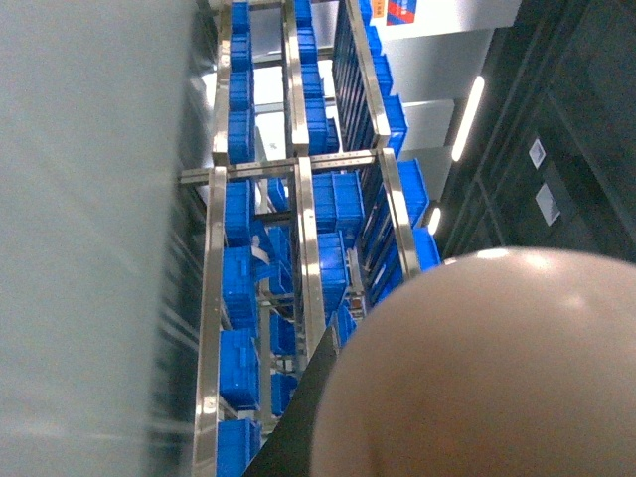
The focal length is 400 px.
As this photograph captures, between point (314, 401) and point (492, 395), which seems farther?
point (314, 401)

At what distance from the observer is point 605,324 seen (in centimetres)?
6.2

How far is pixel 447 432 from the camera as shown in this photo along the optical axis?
0.060 metres

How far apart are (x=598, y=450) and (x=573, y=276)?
0.093ft

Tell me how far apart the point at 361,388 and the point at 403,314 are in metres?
0.016

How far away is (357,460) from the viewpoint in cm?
6.8

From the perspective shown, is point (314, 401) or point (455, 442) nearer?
point (455, 442)

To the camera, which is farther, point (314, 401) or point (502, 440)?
point (314, 401)

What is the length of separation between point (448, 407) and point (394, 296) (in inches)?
1.06

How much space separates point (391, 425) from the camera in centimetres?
6.6

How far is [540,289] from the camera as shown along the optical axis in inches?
2.71

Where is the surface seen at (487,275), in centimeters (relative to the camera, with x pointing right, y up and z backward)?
(3.0, -0.5, -7.4)

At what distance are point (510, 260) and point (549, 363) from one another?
0.022m

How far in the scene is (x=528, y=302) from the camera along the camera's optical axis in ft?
0.222

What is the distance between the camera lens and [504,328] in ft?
0.215

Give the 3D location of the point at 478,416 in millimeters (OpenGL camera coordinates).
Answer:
(23, -25, -60)

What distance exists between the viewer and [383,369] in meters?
0.071

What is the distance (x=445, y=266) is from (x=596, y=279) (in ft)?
0.085

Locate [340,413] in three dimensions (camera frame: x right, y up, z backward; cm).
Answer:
(0.3, -3.2, -7.6)

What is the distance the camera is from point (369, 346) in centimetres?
7.7
